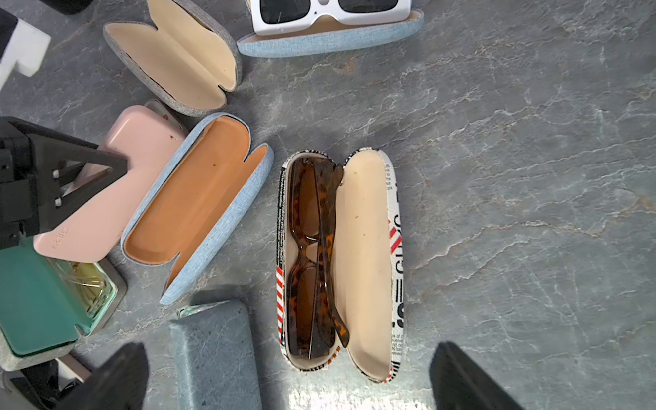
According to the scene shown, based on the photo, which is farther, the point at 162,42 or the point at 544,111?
the point at 162,42

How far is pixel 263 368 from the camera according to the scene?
0.31 metres

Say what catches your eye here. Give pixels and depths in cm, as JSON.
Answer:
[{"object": "grey fabric case", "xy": [178, 43], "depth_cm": 33.6}, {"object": "printed case", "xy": [368, 257], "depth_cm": 26.8}, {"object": "light-blue case", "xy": [327, 39], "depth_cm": 25.5}]

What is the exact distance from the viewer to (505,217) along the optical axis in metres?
0.28

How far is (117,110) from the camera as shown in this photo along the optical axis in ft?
1.18

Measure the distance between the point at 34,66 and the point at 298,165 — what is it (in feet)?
0.64

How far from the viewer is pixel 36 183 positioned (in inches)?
7.84

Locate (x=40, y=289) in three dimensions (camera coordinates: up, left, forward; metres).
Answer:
(-0.085, 0.310, 0.330)

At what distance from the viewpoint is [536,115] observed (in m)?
0.28

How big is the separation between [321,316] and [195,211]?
156 mm

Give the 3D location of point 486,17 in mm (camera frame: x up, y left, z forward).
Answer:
(146, -130, 285)

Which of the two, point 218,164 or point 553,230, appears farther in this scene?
point 218,164

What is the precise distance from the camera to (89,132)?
36.5 centimetres

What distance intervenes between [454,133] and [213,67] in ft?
0.76

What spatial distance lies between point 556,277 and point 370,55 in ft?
0.71

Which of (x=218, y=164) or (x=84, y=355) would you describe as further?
(x=84, y=355)

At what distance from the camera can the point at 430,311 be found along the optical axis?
0.29m

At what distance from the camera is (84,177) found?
24.9 centimetres
